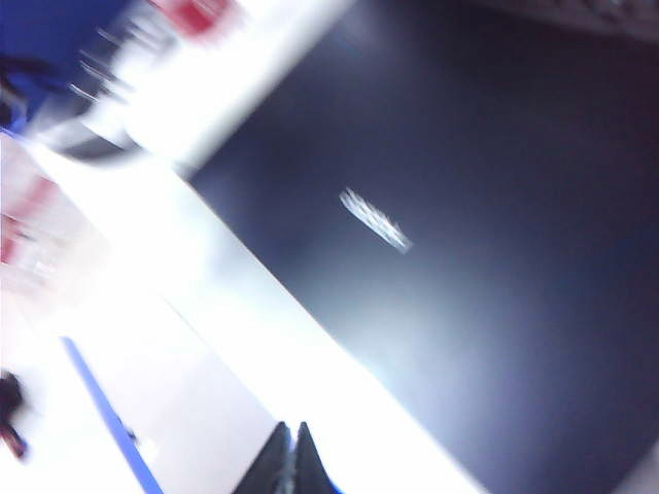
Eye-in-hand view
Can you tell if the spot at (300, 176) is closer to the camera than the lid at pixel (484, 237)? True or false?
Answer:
false
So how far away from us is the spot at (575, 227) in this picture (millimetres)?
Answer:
Somewhere near 239 millimetres.
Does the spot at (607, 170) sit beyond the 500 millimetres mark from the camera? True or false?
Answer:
false
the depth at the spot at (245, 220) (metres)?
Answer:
Looks like 0.349 metres.
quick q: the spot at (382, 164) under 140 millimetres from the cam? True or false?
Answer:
false
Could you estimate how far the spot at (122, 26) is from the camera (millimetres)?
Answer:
I'd say 546 millimetres.
